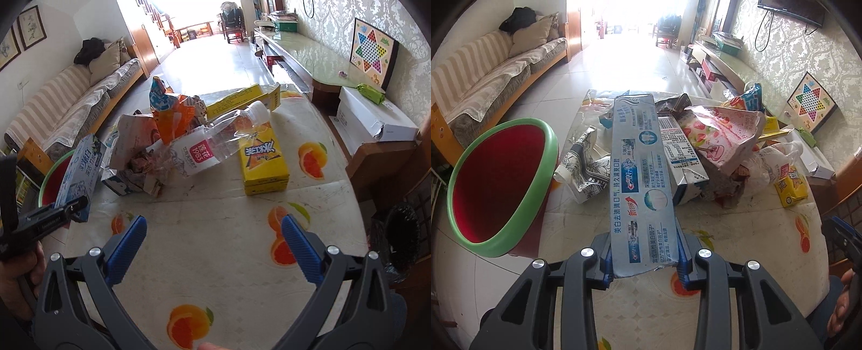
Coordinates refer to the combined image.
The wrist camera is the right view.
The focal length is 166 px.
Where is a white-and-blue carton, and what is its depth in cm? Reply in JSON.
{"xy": [681, 161], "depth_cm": 17.4}
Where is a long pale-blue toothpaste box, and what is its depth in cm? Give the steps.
Pixel: (641, 183)
Opposite edges: (609, 188), (669, 183)
Size in the image = √((669 - 609)² + (188 - 183)²) = 60 px
Physical size ≈ 3.7 cm
Distance = focal length · physical size / size in the image = 166 · 3.7 / 60 = 10.2 cm
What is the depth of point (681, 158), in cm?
17.7
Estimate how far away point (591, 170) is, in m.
0.193
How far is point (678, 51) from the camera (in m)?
2.245
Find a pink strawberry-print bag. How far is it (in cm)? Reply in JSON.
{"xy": [722, 135], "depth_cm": 16.0}
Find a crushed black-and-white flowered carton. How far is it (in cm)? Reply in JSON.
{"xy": [585, 172], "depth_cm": 18.2}
